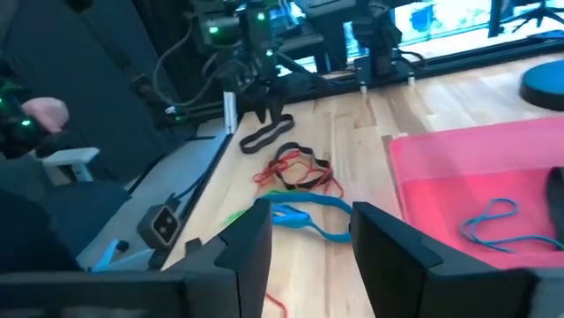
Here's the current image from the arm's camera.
What's the distance between the gripper's fingertips and the pink bin @ (x=469, y=166)? 352 millimetres
